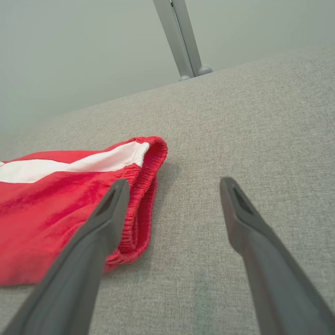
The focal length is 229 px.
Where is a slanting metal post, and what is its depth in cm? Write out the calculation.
Pixel: (179, 36)
Edges: (168, 41), (193, 32)
Size in the image = sqrt((193 - 168)^2 + (41 - 32)^2) = 27 px
Real size ≈ 6.7 cm
Distance = focal length * real size / size in the image = 229 * 6.7 / 27 = 56.8 cm
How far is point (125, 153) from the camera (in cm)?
21.2
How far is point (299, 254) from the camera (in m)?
0.14
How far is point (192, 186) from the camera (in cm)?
20.1
